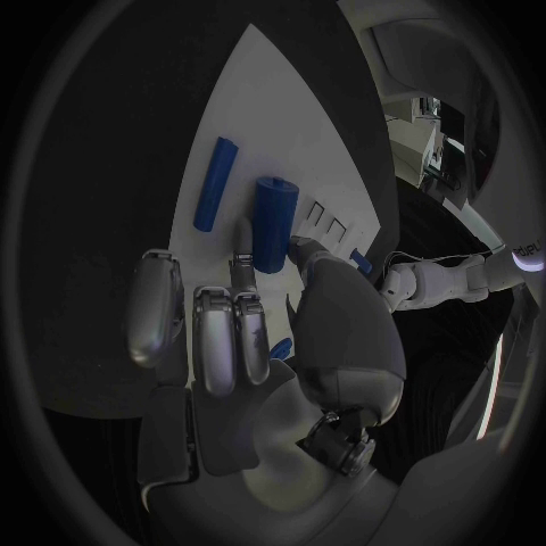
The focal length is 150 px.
Operator: How far back is the thick cylinder @ (272,222) relative to the thin bar @ (214,183), as seen by the camera (mm)?
Robot: Estimated 23 mm.
Operator: Let me check the distance from the surface at (188,170) to the thin bar @ (214,183). In mm, please.
Robot: approx 22 mm
Operator: Which object has the greater depth, the surface at (246,100) or the surface at (323,123)?
Robot: It would be the surface at (323,123).
Operator: how far behind the surface at (309,163), depth-wise, is the surface at (396,224) (mm)?
Robot: Approximately 273 mm.
Operator: depth of the surface at (148,181)
In mm, please.
Robot: 75 mm from the camera.
Operator: is the surface at (188,170) closer than 60 mm to the camera
Robot: Nope
Operator: How far is the surface at (148,181) located from the thick cylinder @ (272,222) (mm)?
Robot: Somewhere around 89 mm.
